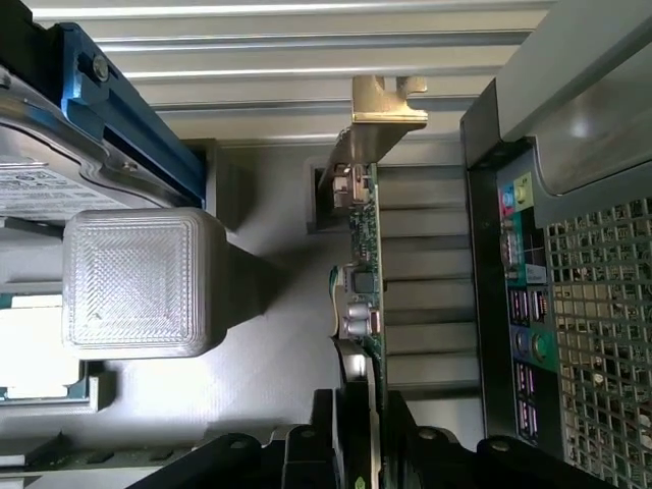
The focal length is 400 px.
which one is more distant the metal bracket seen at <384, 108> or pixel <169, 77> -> pixel <169, 77>
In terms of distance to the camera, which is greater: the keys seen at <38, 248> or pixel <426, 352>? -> can't see any keys
